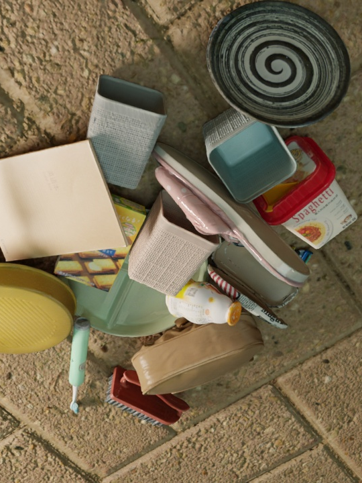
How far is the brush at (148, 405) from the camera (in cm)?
104.8
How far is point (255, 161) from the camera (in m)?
0.762
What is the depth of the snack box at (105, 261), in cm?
87.6
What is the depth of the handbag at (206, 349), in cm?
97.3
